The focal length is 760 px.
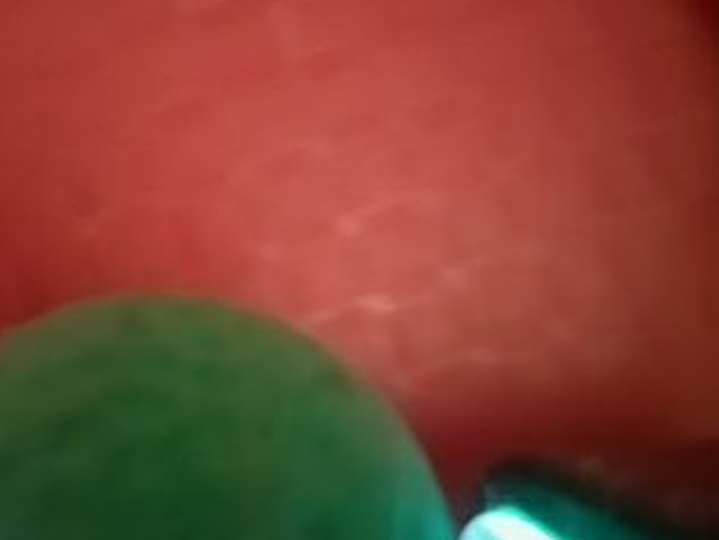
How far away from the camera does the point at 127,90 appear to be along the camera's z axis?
0.249 feet

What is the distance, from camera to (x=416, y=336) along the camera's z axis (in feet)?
0.26

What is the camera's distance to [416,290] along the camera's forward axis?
8.1 cm

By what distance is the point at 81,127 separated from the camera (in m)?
0.07

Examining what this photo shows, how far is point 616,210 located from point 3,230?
0.208ft

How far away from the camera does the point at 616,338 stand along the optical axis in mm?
84

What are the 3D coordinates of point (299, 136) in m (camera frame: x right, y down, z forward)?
(-0.006, -0.014, 0.079)

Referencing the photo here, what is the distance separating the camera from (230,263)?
3.05 inches

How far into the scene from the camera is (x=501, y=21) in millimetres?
84

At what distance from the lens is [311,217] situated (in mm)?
79

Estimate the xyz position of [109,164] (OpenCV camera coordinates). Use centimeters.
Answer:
(-2.5, -1.1, 7.5)

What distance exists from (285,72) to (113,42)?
0.02m

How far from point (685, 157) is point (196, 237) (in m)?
0.05

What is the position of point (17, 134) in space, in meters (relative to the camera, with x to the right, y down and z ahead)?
(-0.035, -0.014, 0.073)

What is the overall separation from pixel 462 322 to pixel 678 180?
0.089 feet

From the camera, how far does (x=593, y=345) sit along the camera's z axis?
8.4cm

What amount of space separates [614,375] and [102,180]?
0.06 meters

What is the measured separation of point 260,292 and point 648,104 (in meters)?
0.04
